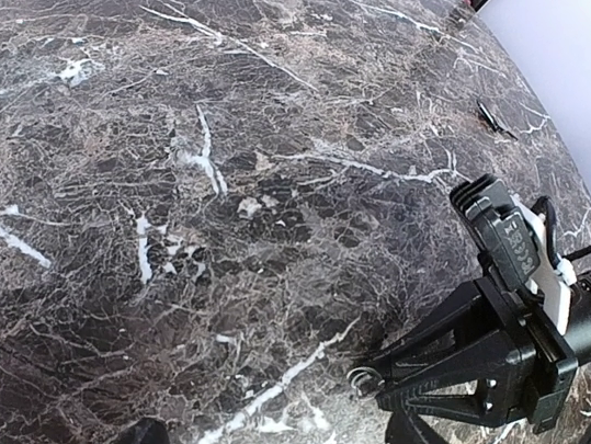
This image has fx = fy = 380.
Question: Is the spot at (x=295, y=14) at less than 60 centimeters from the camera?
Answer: yes

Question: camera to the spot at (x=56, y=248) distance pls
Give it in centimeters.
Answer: 17.3 centimeters or so.

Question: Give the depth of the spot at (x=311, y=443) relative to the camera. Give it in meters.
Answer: Maybe 0.187 meters.

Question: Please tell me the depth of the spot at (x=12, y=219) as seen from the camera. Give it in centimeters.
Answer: About 16.7 centimeters from the camera.

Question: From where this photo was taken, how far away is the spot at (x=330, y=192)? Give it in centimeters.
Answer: The spot at (x=330, y=192) sits about 26.3 centimeters away.

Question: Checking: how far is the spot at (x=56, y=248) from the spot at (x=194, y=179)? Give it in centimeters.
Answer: My estimate is 9.2 centimeters.

